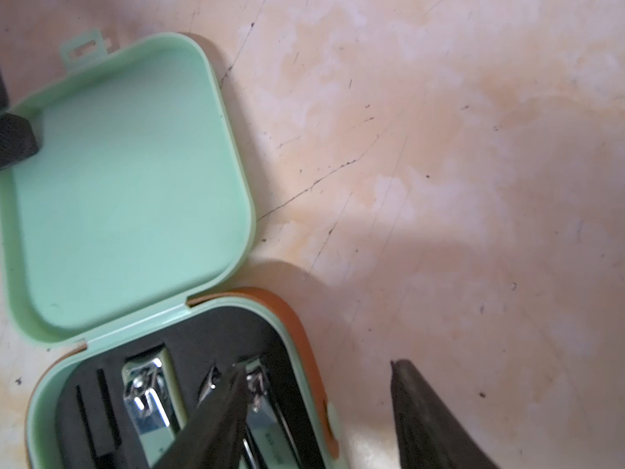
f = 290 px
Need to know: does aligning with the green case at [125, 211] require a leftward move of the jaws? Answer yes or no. yes
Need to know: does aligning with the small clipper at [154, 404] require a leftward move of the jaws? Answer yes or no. yes
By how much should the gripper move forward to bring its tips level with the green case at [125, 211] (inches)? 2.2 inches.
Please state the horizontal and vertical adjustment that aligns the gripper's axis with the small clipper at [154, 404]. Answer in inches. Go 2.5 inches to the left and 0.8 inches down.
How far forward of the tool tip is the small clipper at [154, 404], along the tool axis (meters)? Looks like 0.009 meters.
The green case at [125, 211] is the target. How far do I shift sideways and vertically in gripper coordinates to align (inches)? The in-plane displacement from the gripper axis to the green case at [125, 211] amounts to 3.4 inches to the left and 1.3 inches up.
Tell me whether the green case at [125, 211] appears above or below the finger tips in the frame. The green case at [125, 211] appears above the finger tips in the frame.
